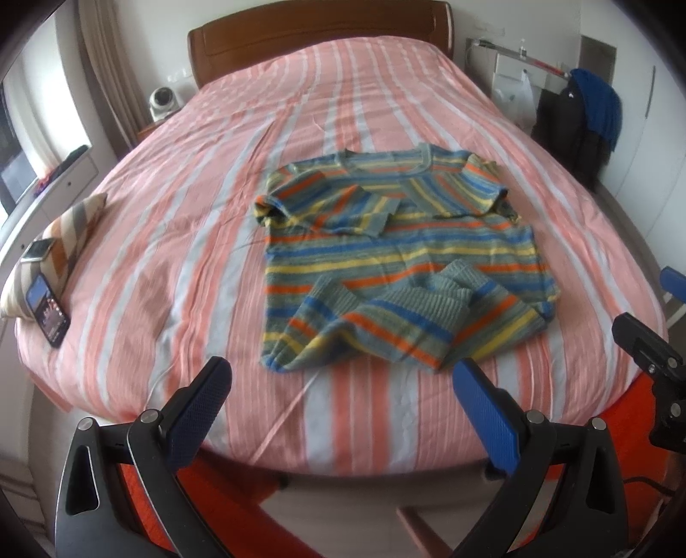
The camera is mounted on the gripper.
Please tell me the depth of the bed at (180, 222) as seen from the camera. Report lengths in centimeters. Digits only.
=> 43.8
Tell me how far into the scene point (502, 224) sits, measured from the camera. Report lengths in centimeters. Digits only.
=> 35.8
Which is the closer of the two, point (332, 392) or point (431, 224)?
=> point (332, 392)
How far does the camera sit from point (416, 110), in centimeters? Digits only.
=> 68.9
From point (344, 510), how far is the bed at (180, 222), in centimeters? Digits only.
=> 90.5
